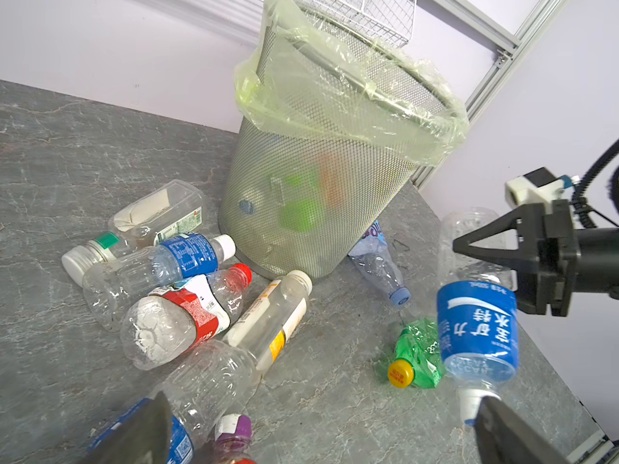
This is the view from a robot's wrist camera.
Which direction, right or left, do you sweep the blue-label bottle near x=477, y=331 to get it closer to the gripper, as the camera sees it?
Left.

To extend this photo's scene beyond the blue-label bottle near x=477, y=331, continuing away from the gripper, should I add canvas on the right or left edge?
Right.

